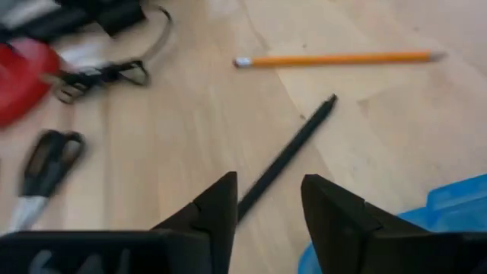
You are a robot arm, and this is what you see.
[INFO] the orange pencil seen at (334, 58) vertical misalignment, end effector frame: Up 0.04 m
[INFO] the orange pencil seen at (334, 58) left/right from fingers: Right 0.07 m
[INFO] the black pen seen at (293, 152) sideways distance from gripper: Right 0.03 m
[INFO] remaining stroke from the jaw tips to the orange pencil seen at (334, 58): 0.15 m
